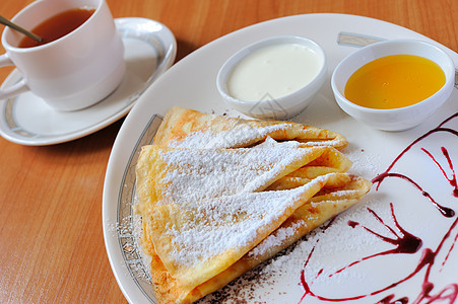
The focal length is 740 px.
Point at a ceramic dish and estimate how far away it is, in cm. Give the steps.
Pixel: (266, 98)
Opposite edges: (222, 96), (325, 65)
Apparent size = sqrt((325 - 222)^2 + (96 - 65)^2) = 108 px
True size ≈ 6.6 cm
Depth = focal length * true size / apparent size = 740 * 6.6 / 108 = 45.2 cm
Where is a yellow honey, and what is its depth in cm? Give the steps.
Pixel: (394, 81)
Opposite edges: (345, 90), (444, 74)
Apparent size = sqrt((444 - 345)^2 + (90 - 74)^2) = 100 px
True size ≈ 5.8 cm
Depth = focal length * true size / apparent size = 740 * 5.8 / 100 = 42.9 cm
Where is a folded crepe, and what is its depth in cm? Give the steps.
Pixel: (227, 170)
Opposite edges: (138, 178), (349, 160)
Apparent size = sqrt((349 - 138)^2 + (178 - 160)^2) = 212 px
True size ≈ 12.1 cm
Depth = focal length * true size / apparent size = 740 * 12.1 / 212 = 42.2 cm
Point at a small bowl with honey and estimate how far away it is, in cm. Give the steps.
Pixel: (393, 83)
Opposite edges: (333, 91), (454, 74)
Apparent size = sqrt((454 - 333)^2 + (91 - 74)^2) = 122 px
True size ≈ 7.1 cm
Depth = focal length * true size / apparent size = 740 * 7.1 / 122 = 43.1 cm
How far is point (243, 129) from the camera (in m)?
0.447
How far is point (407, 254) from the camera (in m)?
0.372
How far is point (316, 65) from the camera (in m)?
0.465
